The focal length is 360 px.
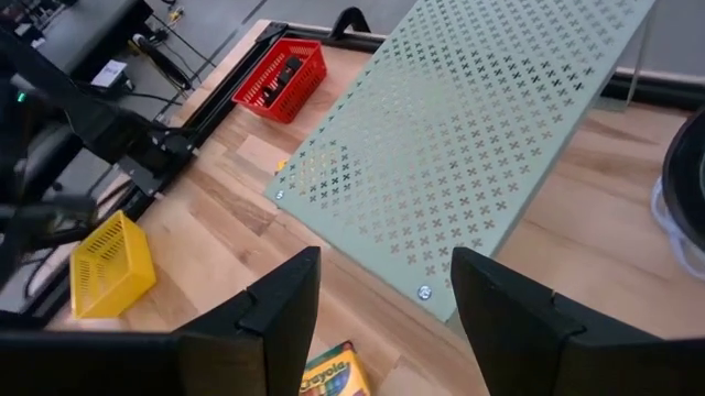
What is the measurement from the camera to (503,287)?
77mm

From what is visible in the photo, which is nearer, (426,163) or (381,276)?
(381,276)

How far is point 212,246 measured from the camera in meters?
0.551

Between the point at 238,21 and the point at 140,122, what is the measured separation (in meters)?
2.982

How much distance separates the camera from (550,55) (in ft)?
0.948

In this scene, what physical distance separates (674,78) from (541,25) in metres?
0.173

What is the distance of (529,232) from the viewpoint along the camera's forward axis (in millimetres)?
362

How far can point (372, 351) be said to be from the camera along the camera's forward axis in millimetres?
371

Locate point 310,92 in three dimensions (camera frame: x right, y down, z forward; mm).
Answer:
(-75, -188, 627)

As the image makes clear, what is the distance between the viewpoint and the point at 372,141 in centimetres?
32.6

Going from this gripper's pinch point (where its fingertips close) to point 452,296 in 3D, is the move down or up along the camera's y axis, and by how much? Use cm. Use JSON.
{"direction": "down", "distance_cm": 4.3}

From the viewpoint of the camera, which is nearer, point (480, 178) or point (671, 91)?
point (480, 178)

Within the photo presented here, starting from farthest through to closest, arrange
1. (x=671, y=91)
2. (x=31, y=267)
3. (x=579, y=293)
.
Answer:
1. (x=31, y=267)
2. (x=671, y=91)
3. (x=579, y=293)

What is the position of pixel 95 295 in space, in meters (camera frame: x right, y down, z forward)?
(-0.410, 0.152, 0.566)

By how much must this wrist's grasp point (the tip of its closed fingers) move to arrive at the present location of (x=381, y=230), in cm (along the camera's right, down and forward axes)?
(1.1, 0.5, 16.7)

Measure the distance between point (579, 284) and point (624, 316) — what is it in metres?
0.039

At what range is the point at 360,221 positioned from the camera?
0.289m

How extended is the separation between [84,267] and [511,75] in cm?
68.6

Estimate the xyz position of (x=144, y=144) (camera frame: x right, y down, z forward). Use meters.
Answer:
(-0.373, -0.100, 0.638)

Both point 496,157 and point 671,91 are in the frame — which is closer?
point 496,157

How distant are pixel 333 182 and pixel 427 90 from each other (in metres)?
0.121

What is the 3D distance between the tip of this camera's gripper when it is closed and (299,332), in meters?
0.038

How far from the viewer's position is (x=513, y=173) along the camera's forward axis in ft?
0.831

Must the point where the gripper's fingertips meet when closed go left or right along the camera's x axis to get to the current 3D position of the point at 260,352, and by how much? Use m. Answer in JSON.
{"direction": "left", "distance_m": 0.025}

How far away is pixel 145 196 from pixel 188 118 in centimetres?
18.5

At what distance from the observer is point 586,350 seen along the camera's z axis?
5.3 cm

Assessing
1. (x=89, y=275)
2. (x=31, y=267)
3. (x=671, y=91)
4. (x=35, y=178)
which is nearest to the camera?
(x=671, y=91)
